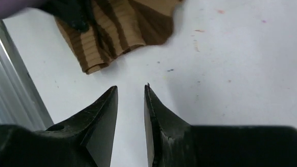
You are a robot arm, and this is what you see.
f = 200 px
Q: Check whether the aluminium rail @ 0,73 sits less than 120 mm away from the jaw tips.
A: No
